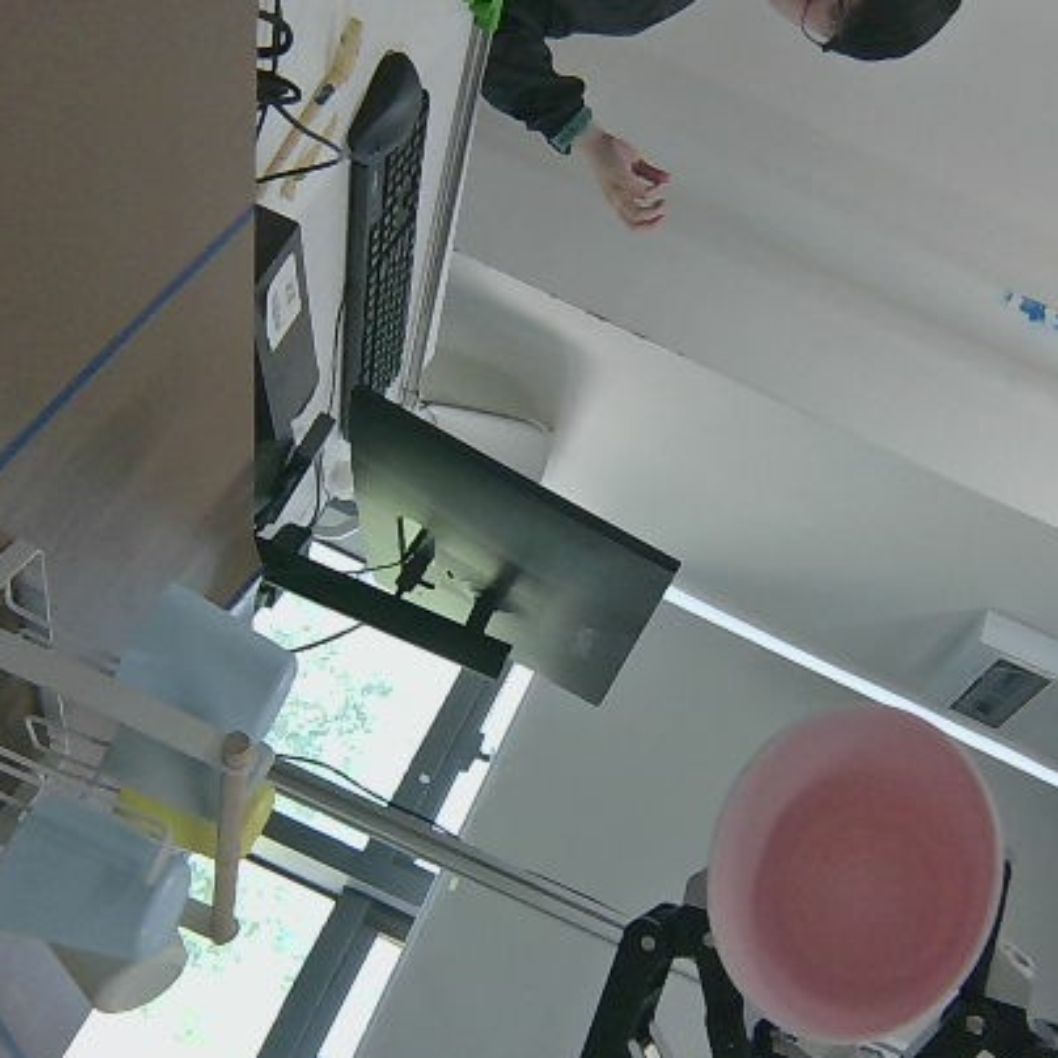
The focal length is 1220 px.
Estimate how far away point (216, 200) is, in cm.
71.3
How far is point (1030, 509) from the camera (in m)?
2.384
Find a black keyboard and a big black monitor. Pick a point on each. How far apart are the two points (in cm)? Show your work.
Black keyboard: at (388, 127), depth ≈ 114.8 cm
Big black monitor: at (472, 540), depth ≈ 115.8 cm
Gap across the image ≈ 39.7 cm
Depth gap = 115.8 − 114.8 = 1.0 cm
Total distance = √(gap across the image² + depth gap²) = √(39.7² + 1.0²) = 39.7 cm
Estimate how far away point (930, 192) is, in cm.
270.1
